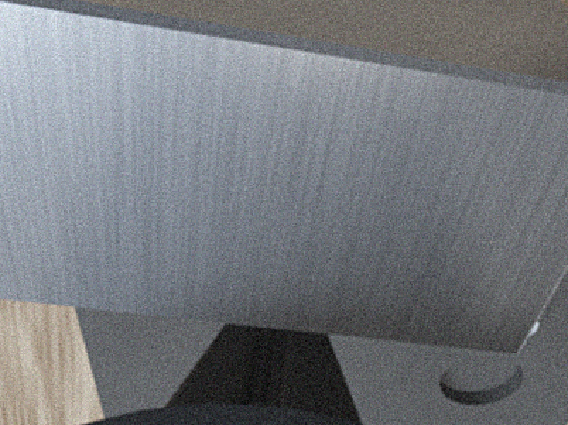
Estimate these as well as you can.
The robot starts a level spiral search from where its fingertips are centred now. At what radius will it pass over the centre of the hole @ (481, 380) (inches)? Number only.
4
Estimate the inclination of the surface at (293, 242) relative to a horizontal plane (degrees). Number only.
0
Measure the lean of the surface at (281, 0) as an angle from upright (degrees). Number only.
0
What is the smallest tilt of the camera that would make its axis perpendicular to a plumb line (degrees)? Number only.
51
